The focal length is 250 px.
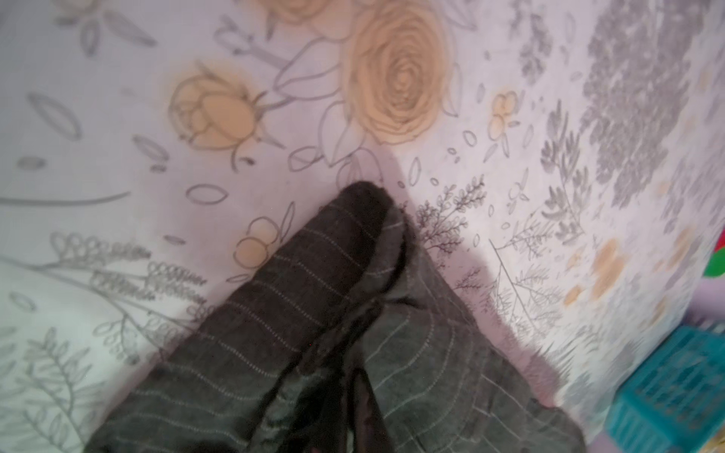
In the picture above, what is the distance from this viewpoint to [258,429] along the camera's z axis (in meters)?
0.09

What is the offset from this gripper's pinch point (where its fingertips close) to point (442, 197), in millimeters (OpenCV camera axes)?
(39, -66, 14)

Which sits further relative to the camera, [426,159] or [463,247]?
[463,247]

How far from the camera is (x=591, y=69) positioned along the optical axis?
0.12m

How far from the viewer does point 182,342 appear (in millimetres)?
83

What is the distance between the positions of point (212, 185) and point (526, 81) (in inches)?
4.85

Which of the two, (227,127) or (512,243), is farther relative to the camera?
(512,243)

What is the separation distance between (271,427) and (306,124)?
0.10 metres

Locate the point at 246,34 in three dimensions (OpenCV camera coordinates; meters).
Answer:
(-0.026, -0.046, 0.061)

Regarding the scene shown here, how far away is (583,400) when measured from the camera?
0.41m

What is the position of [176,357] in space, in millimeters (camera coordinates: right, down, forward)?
(-56, 35, 80)

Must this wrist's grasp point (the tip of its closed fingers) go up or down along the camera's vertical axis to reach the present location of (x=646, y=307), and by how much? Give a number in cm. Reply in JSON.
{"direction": "down", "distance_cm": 3.7}

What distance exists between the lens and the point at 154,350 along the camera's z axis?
0.268 feet

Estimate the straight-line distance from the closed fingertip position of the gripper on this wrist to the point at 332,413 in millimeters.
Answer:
23

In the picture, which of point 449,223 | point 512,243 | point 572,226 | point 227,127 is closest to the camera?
point 227,127

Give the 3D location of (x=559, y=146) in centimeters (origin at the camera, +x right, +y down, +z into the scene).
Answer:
(10.5, -4.3, 12.8)

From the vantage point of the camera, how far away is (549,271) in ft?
0.58

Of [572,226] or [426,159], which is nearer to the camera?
[426,159]

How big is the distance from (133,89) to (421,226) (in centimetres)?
9.9

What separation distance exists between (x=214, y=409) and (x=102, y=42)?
97 millimetres

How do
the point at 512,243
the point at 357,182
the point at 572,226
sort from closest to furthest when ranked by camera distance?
the point at 357,182 → the point at 512,243 → the point at 572,226

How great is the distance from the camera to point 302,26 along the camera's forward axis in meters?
0.07

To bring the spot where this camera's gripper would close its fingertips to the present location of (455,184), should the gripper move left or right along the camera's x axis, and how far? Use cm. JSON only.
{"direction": "right", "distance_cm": 4.5}

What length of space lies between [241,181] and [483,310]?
156 millimetres

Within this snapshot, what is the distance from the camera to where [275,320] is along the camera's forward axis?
8.4cm

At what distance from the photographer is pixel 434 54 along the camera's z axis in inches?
3.25
